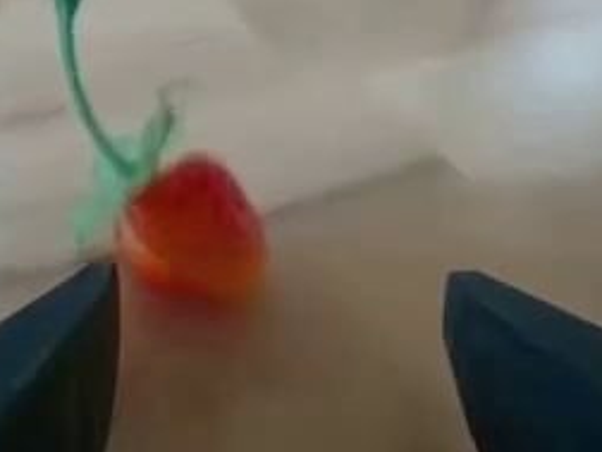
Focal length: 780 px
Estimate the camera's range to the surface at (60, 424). Approximately 8.0 centimetres.
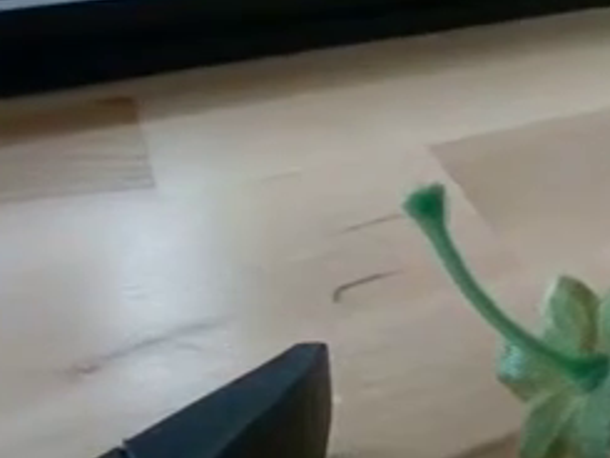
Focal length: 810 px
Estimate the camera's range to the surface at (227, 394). Approximately 9.5 centimetres.
